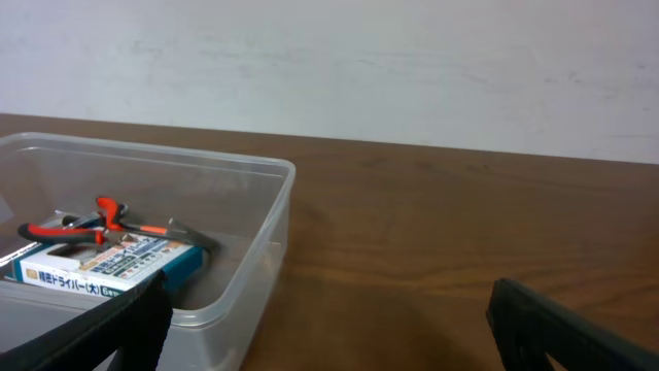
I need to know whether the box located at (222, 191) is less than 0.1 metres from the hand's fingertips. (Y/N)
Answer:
N
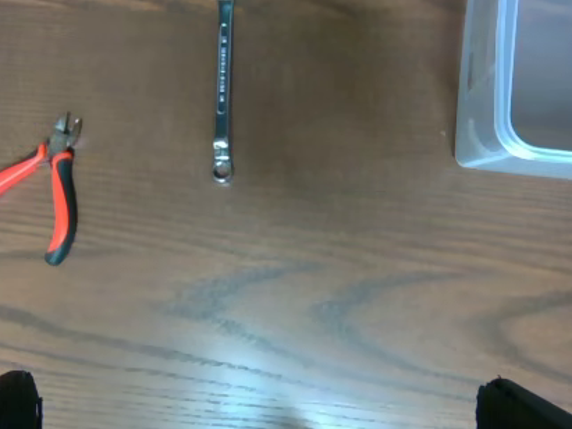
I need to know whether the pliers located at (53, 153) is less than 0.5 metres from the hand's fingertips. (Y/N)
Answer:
Y
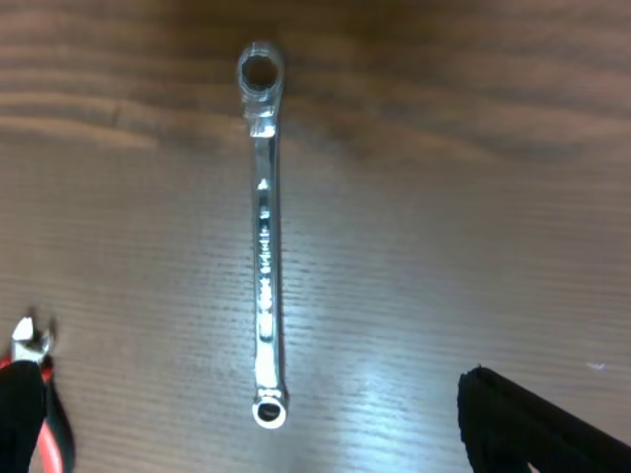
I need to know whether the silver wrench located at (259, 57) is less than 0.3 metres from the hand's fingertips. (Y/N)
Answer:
Y
